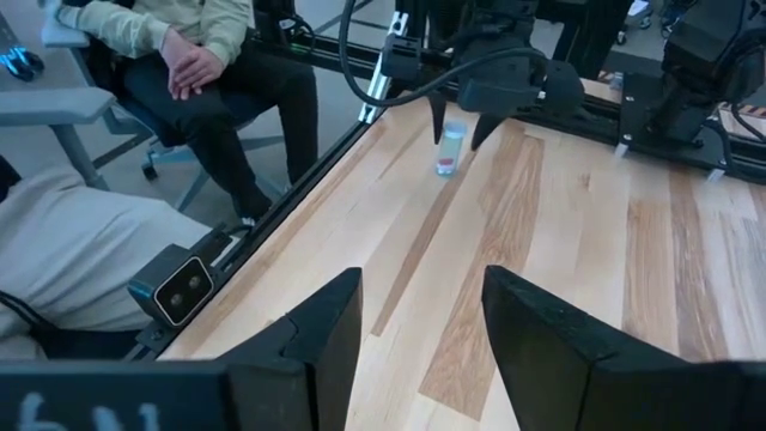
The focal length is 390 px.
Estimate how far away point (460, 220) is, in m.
0.40
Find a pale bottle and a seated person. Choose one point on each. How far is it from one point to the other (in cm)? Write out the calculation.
Pale bottle: at (449, 152), depth: about 42.5 cm
Seated person: at (192, 60), depth: about 80.0 cm
Difference in the image plane: about 53.8 cm
Depth difference = 80.0 - 42.5 = 37.5 cm
Distance = sqrt(difference in the image plane^2 + depth difference^2) = sqrt(53.8^2 + 37.5^2) = 65.6 cm
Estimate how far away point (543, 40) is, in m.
0.87
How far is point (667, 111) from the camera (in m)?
0.47
